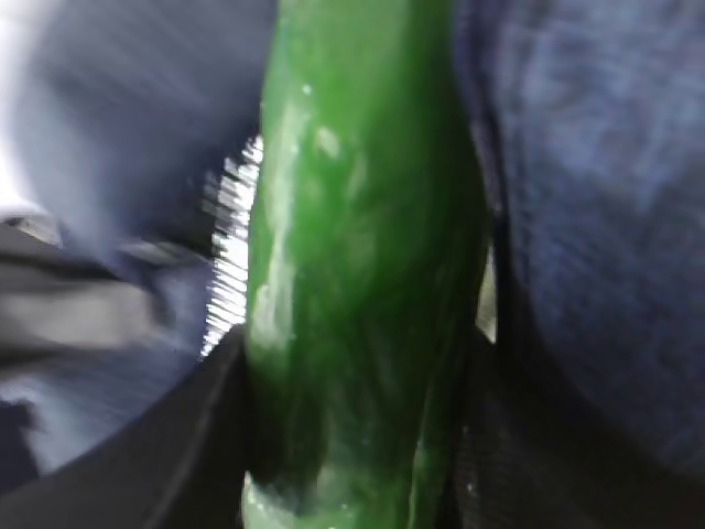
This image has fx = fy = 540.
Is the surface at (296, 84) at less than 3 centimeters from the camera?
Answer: No
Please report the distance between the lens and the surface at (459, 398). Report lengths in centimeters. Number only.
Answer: 9.8
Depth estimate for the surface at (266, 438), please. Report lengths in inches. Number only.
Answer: 3.8
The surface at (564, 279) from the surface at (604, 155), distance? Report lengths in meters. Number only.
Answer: 0.020
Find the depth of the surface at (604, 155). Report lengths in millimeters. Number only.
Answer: 77
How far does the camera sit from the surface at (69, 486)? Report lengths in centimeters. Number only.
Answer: 6.3
